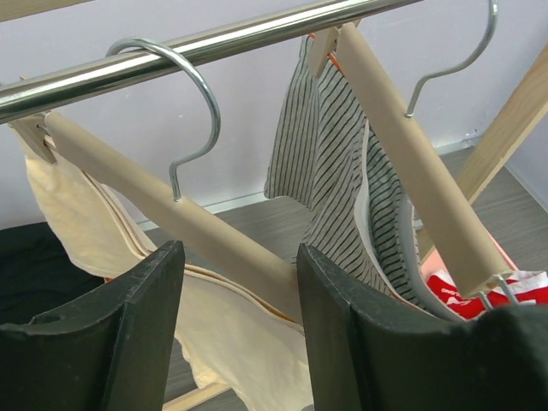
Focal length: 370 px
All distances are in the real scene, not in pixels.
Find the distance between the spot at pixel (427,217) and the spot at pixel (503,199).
29.2 inches
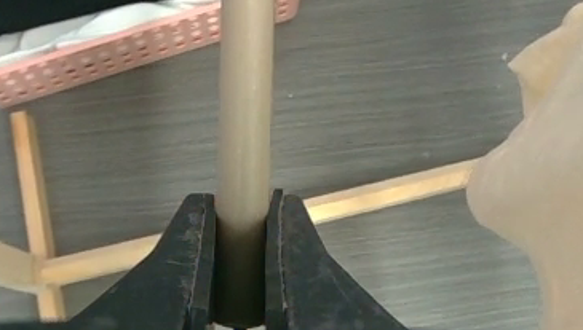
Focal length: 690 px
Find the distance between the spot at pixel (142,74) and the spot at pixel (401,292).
10.9 inches
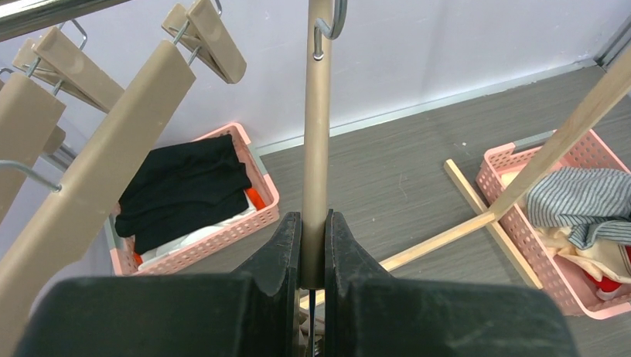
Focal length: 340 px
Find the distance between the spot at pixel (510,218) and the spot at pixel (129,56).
26.4 inches
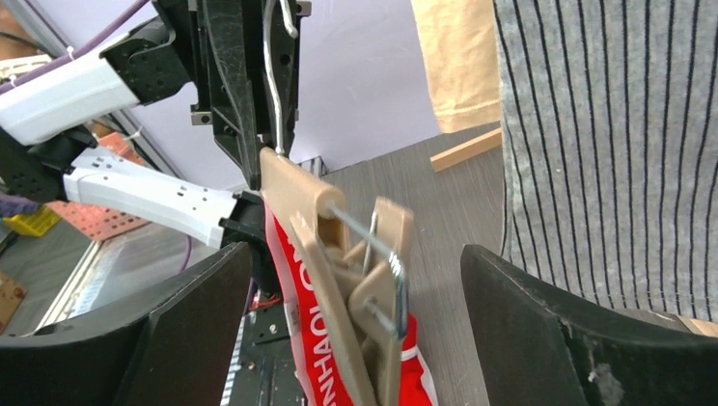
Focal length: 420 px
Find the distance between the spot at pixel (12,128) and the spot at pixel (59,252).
116.5 inches
